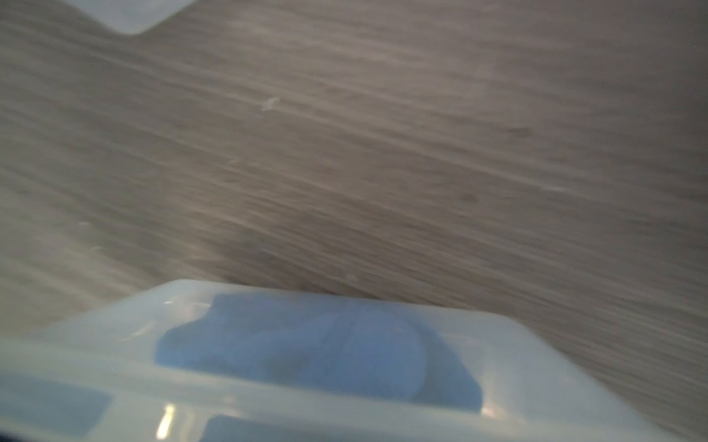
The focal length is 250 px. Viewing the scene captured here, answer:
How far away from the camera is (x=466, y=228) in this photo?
95mm

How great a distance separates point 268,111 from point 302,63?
0.073ft

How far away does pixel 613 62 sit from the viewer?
0.083 m

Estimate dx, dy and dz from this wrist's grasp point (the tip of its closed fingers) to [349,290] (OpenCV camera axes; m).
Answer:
(0.001, -0.024, 0.010)

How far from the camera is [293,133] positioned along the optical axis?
0.335ft

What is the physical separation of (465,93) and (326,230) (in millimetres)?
71

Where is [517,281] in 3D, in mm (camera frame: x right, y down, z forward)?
(65, 21, 94)

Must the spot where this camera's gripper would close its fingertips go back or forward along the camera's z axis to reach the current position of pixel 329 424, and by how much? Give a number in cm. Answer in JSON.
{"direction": "back", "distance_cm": 2.4}

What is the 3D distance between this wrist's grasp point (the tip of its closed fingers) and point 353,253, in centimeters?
4.0

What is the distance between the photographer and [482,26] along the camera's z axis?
0.088 m

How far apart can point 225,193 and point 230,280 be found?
0.037 meters

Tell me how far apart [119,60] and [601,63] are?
0.191m

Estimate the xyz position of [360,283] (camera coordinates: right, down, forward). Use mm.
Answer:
(6, 24, 104)

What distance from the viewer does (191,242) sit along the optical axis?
115 mm

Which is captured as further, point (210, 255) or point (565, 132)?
point (210, 255)

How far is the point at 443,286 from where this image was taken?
99 millimetres

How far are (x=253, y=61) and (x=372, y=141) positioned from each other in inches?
2.29

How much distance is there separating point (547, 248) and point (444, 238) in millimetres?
36

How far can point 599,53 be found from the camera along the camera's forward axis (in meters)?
0.083

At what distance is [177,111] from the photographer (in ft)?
0.360

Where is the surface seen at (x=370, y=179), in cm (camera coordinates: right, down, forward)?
(1.0, -1.6, 9.9)

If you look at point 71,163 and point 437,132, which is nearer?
point 437,132

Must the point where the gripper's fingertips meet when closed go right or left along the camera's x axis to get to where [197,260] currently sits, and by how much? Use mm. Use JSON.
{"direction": "left", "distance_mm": 69}

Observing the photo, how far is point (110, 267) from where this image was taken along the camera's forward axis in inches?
4.90
